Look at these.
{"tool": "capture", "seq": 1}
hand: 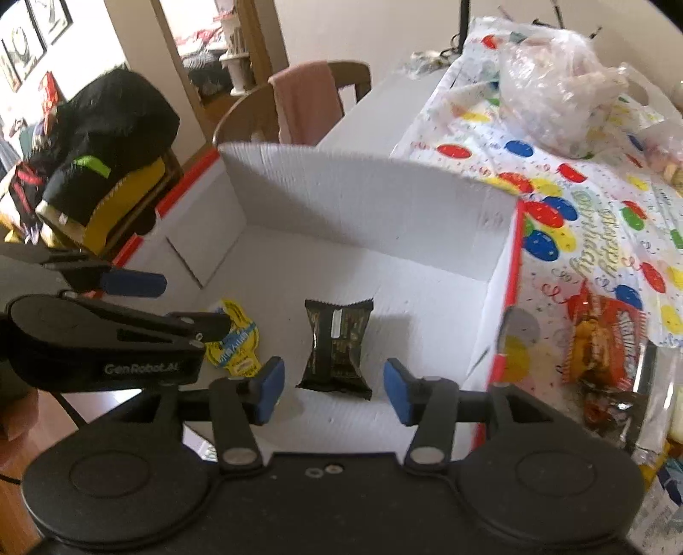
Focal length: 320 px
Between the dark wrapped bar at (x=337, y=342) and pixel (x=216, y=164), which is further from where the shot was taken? Pixel (x=216, y=164)
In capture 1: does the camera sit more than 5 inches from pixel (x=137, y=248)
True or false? True
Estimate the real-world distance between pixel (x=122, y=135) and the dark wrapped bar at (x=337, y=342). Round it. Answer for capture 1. Roughly 62 inches
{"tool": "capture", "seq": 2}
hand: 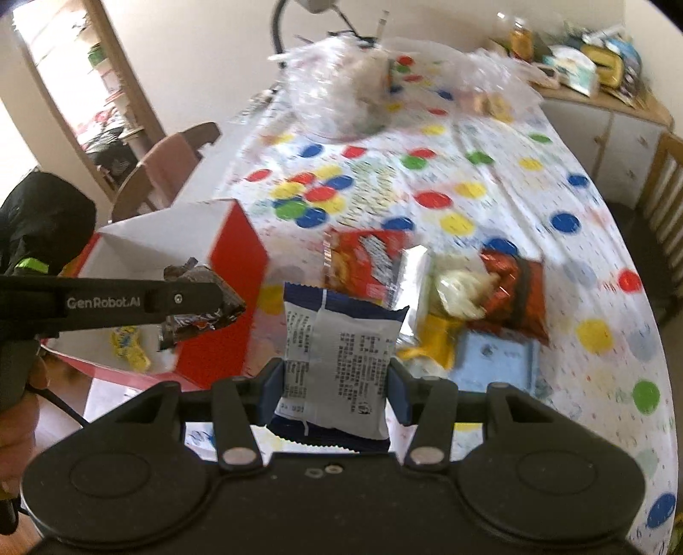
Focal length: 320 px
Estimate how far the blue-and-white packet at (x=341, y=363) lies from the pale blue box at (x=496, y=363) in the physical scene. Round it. Roughly 8 inches
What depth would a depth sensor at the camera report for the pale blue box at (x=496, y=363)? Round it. Roughly 10 inches
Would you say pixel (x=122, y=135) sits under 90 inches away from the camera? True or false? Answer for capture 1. True
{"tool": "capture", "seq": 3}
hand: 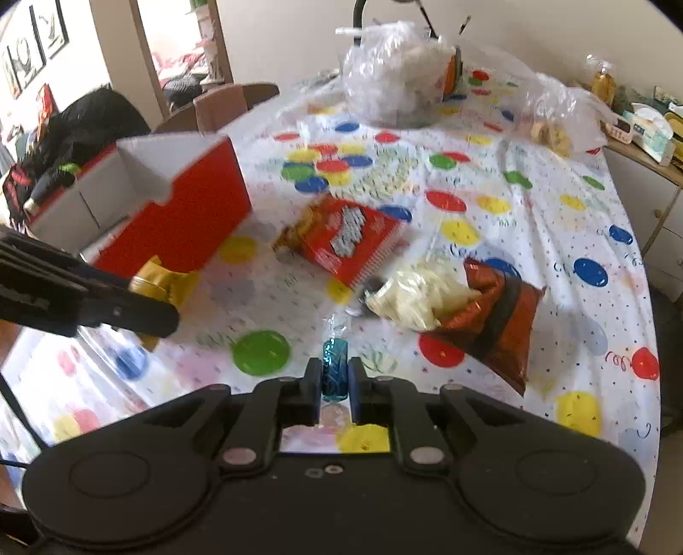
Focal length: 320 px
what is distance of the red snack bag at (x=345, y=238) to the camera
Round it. Roughly 12 inches
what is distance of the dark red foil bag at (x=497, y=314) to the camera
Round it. Roughly 8 inches
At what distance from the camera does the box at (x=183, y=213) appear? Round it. Roughly 11 inches
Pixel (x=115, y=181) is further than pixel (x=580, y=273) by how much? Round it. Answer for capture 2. Roughly 90 inches
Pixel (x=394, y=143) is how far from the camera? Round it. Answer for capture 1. Roughly 16 inches
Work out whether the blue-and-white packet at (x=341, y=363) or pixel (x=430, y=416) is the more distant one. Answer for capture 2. The blue-and-white packet at (x=341, y=363)
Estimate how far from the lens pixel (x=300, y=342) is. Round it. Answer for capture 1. Roughly 11 inches
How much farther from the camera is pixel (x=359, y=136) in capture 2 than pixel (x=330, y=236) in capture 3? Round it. 10 inches
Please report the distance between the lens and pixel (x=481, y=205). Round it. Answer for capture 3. Roughly 14 inches
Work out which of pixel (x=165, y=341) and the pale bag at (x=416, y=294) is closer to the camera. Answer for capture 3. The pale bag at (x=416, y=294)
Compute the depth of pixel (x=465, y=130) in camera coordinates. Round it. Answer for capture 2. Roughly 20 inches
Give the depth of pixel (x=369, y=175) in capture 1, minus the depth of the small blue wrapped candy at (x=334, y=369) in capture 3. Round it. 5 inches
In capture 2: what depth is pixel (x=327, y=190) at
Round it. Roughly 19 inches
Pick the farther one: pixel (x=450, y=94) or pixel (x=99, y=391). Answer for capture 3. Pixel (x=450, y=94)
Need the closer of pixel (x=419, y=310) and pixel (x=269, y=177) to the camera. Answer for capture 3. Pixel (x=419, y=310)
